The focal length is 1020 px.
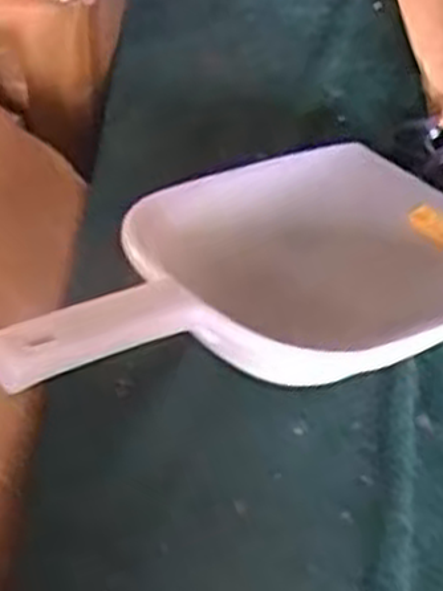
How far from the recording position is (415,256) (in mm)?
701

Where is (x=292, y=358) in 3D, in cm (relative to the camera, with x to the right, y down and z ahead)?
(3.9, 3.4, 55.8)

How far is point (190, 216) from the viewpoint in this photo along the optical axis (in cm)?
64.4

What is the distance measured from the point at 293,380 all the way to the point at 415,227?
0.20 meters

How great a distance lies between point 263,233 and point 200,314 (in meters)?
0.15

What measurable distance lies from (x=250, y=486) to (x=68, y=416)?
111 mm

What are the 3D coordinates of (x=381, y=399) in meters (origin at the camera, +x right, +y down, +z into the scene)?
(0.095, 0.062, 0.605)

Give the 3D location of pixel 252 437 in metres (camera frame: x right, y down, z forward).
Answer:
(0.018, 0.080, 0.572)

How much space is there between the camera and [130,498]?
1.755ft

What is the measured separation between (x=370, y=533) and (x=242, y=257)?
20.5cm

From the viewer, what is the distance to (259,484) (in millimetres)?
550

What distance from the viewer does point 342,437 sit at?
0.58 meters

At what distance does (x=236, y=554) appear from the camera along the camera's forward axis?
0.52 meters

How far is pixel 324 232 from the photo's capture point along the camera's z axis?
0.70 m

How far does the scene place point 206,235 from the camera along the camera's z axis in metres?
0.65

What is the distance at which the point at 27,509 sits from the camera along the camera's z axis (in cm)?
53.2
